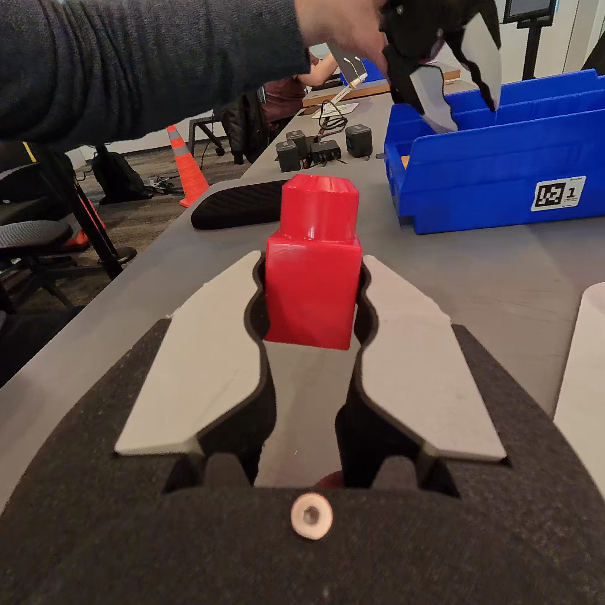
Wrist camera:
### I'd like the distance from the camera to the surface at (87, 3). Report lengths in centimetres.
33.3 cm

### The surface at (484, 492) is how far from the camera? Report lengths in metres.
0.057 m

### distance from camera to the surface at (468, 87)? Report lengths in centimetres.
124.3 cm

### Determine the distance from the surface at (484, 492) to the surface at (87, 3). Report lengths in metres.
0.506 m

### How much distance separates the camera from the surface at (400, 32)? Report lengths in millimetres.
275 mm

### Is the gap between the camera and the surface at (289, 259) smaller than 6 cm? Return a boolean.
false

